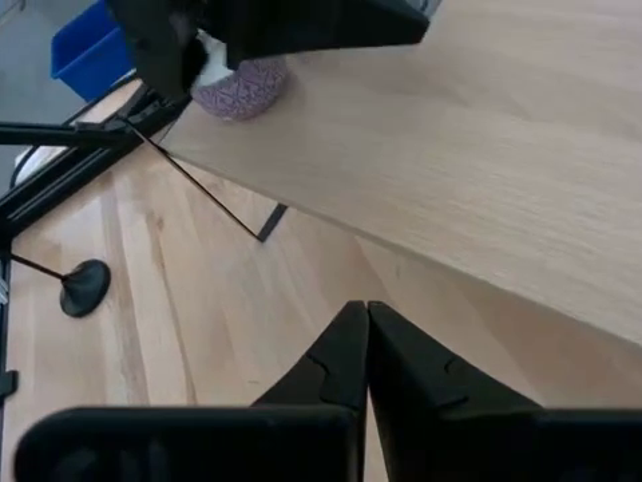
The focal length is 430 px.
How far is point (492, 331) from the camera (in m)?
0.30
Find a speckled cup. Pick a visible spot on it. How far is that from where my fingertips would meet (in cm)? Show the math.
Where the fingertips would meet: at (362, 316), depth ~ 10.9 cm
Speckled cup: at (242, 94), depth ~ 24.8 cm
Forward = object depth - fingertip depth = 24.8 - 10.9 = 13.9 cm
Right of the fingertips ~ -5.5 cm
Down from the fingertips ~ -10.4 cm
Total distance = sqrt(forward**2 + right**2 + down**2) = sqrt(13.9**2 + (-5.5)**2 + (-10.4)**2) = 18.2 cm
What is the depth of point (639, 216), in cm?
15.5
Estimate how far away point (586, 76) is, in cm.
18.9
